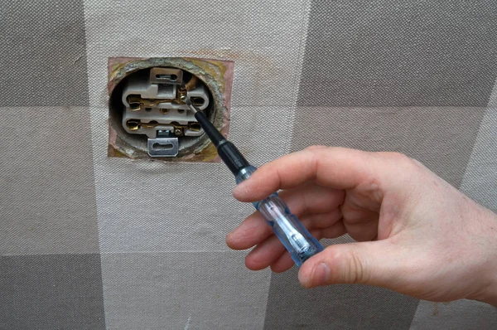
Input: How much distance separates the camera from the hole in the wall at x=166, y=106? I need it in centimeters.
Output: 40.5 cm
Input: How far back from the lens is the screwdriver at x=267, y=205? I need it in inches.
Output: 15.1 in
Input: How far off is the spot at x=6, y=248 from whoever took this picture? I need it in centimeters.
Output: 44.2 cm
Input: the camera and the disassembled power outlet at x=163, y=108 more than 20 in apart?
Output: No
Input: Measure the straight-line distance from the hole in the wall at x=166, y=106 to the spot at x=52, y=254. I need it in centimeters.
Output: 14.6 cm
